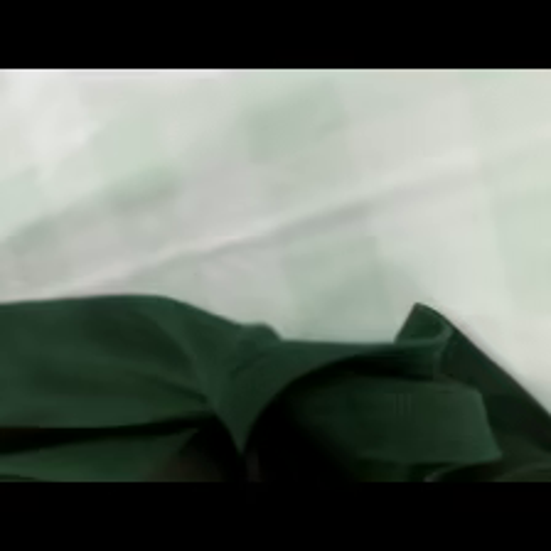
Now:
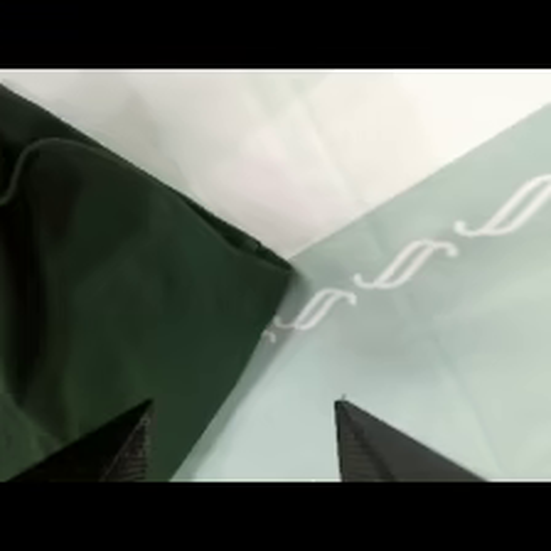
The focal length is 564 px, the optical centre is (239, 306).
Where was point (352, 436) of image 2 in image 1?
on the gripper
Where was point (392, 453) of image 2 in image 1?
on the gripper
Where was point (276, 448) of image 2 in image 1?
out of view
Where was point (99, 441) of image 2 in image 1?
on the gripper
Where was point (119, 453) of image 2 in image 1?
on the gripper
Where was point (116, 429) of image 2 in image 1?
on the gripper
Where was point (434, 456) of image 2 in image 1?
on the gripper
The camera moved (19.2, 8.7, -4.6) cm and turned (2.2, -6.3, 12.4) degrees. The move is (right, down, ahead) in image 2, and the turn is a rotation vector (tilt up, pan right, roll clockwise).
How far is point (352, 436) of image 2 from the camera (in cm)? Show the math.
Match in image 1: it moves with the camera, so can't triangulate
Depth by eye ~ 17.5 cm
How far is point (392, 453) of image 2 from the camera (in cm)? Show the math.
Match in image 1: it moves with the camera, so can't triangulate
Depth by eye ~ 15.0 cm
